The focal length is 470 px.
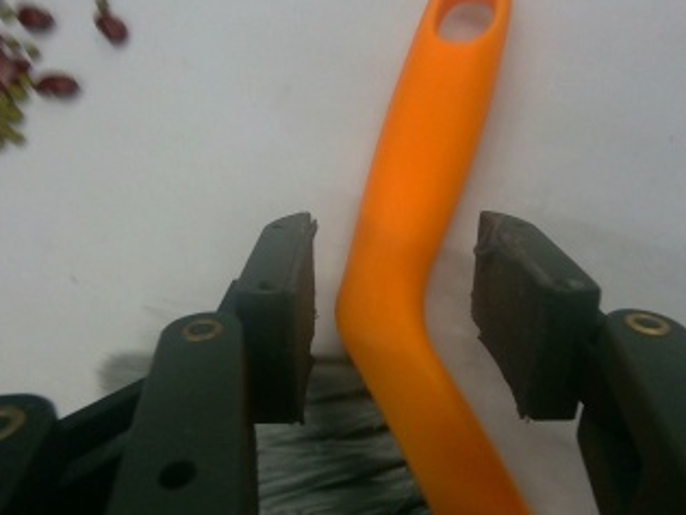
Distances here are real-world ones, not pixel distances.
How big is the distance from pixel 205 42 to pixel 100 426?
13.0 centimetres

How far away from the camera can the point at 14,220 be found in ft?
0.49

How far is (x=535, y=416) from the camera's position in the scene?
76 millimetres

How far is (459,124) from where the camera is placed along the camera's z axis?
0.12m

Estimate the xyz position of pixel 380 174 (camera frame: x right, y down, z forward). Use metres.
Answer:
(0.009, -0.020, 0.116)

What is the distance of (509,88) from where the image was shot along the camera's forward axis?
128 millimetres

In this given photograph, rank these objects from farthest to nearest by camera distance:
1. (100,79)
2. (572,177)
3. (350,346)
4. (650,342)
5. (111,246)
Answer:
1. (100,79)
2. (111,246)
3. (572,177)
4. (350,346)
5. (650,342)

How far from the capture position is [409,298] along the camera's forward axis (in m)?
0.10

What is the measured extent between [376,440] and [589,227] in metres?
0.07

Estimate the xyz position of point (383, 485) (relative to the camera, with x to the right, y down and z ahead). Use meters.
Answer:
(0.009, 0.051, 0.106)

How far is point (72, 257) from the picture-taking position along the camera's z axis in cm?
14.0

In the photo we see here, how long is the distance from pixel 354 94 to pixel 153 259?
7.5cm

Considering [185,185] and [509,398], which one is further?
[185,185]

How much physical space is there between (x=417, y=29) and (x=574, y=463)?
0.378 feet

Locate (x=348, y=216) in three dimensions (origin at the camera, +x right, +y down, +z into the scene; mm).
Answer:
(2, -11, 127)

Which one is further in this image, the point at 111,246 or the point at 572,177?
the point at 111,246

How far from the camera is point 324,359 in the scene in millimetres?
117

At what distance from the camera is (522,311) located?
0.08m

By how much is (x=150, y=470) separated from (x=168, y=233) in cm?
9.6

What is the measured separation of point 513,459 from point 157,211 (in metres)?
0.11

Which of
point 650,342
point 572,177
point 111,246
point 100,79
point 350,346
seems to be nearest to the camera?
point 650,342

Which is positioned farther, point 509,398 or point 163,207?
point 163,207

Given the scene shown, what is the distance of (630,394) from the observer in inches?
2.26
